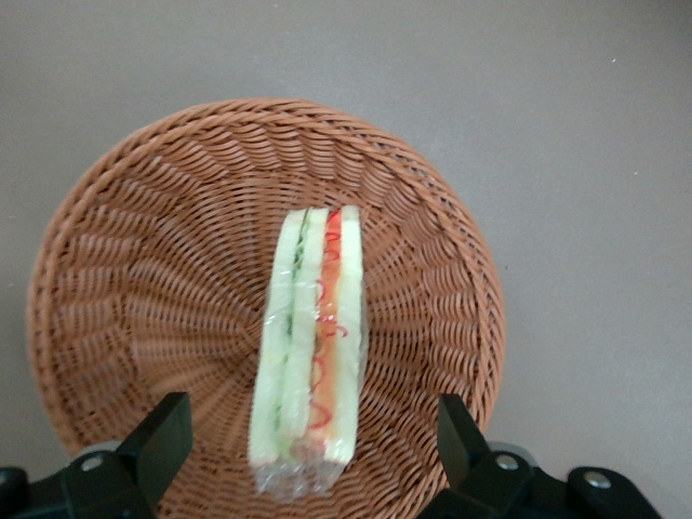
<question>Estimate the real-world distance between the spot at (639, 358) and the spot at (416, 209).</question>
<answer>Straight line: 0.214 m.</answer>
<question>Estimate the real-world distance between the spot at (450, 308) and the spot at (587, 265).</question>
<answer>Straight line: 0.116 m.</answer>
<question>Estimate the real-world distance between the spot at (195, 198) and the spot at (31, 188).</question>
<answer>Straight line: 0.122 m.</answer>
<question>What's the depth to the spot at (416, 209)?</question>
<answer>Roughly 0.258 m from the viewpoint.</answer>
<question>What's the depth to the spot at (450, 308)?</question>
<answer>I'd estimate 0.276 m.</answer>
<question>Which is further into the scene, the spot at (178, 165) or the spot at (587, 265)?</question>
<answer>It would be the spot at (587, 265).</answer>
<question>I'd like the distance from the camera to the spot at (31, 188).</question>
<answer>0.297 m, roughly.</answer>
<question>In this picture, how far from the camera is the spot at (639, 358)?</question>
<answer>0.315 m from the camera.</answer>
